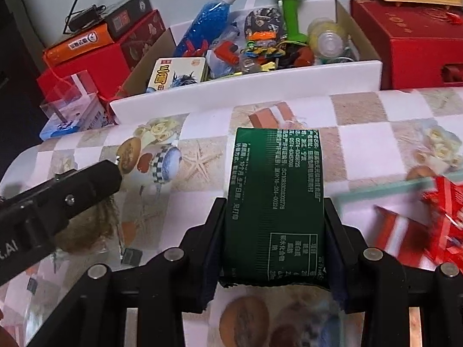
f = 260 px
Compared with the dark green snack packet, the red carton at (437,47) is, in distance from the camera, farther.
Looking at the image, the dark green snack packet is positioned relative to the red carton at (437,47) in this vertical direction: down.
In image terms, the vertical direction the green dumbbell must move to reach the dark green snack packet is down.
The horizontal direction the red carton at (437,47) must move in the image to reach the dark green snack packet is left.
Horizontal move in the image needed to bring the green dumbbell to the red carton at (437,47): right.
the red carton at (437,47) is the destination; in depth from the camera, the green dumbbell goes closer
